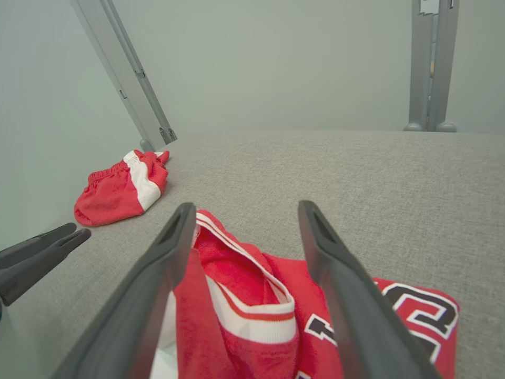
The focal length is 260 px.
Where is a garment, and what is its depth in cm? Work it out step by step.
Position in the image: (124, 188)
Endpoints: (75, 216), (164, 166)
Apparent size = √((164 − 75)² + (216 − 166)²) = 102 px
Physical size ≈ 17.4 cm
Distance from the camera = focal length × physical size / apparent size = 260 × 17.4 / 102 = 44.4 cm
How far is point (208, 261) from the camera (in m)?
0.228
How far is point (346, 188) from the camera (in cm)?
28.4
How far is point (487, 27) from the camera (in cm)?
44.1
